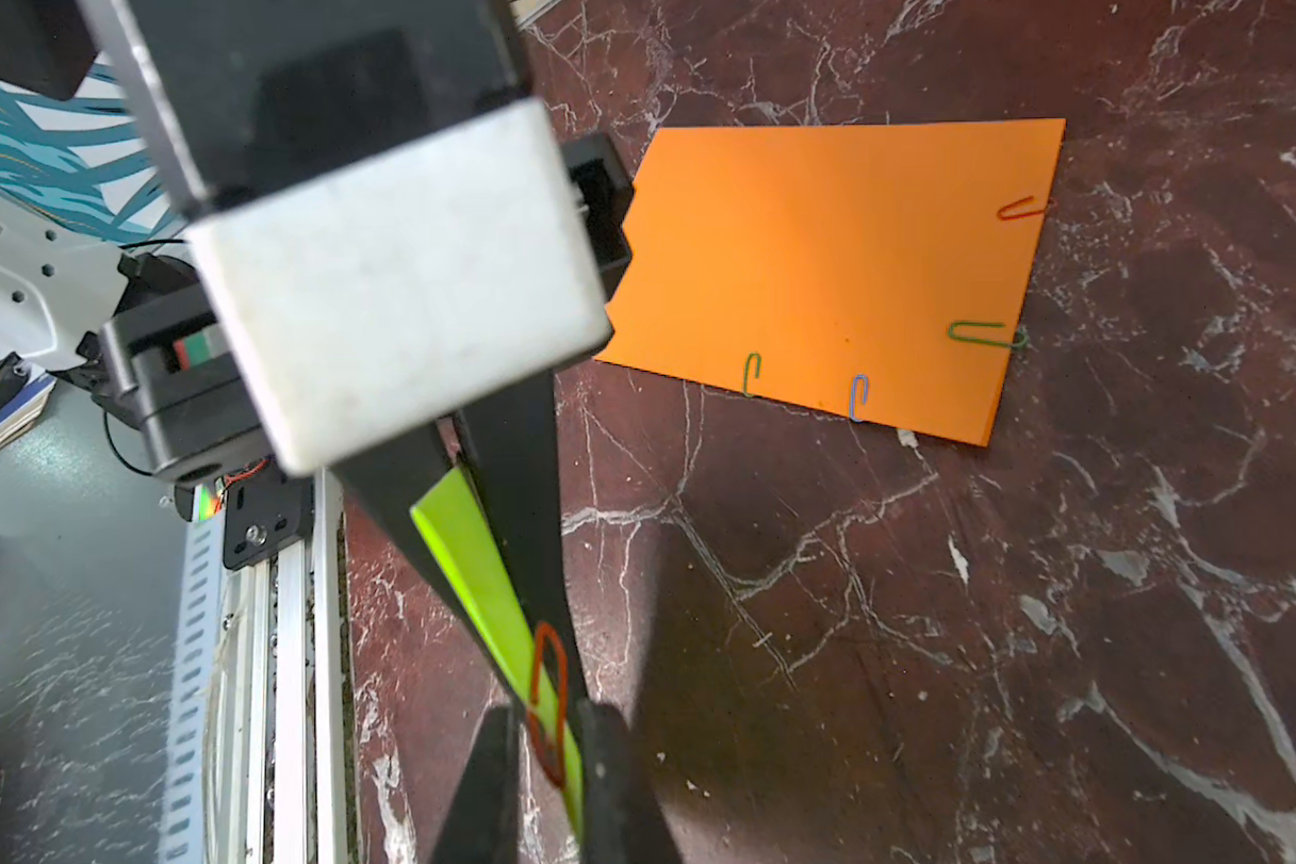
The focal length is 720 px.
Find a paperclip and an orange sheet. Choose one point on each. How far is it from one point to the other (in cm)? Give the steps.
Paperclip: pixel (1019, 343), depth ≈ 29.1 cm
Orange sheet: pixel (820, 245), depth ≈ 35.8 cm
Offset in the image plane ≈ 7.1 cm
Depth offset = 35.8 - 29.1 = 6.7 cm
Straight-line distance = √(offset in the image plane² + depth offset²) = √(7.1² + 6.7²) = 9.8 cm
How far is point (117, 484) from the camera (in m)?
0.590
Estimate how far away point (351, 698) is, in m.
0.404
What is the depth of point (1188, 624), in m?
0.231
